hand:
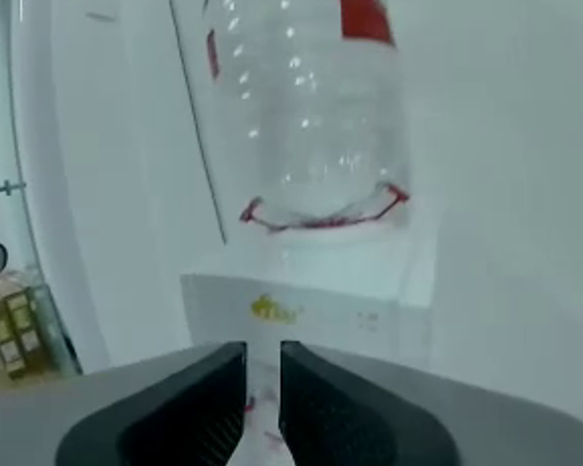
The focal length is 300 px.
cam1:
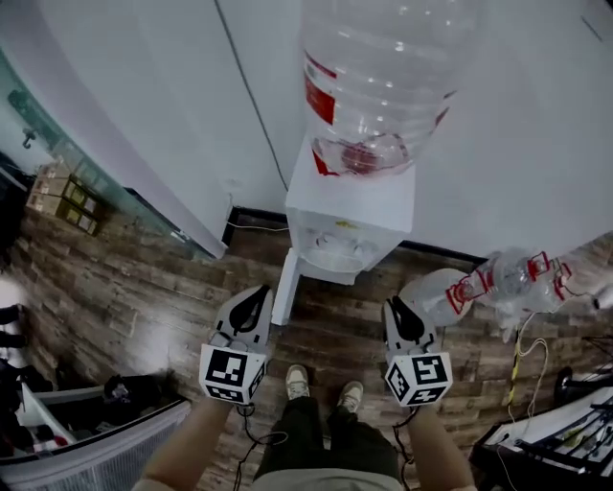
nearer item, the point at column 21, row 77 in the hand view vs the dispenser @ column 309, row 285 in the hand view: The dispenser @ column 309, row 285 in the hand view.
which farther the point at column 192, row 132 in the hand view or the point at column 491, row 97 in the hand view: The point at column 192, row 132 in the hand view.
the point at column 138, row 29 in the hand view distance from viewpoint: 0.640 m.
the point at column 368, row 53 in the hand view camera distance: 0.283 m.
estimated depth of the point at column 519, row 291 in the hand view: 0.458 m.
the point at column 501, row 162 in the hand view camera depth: 0.421 m.
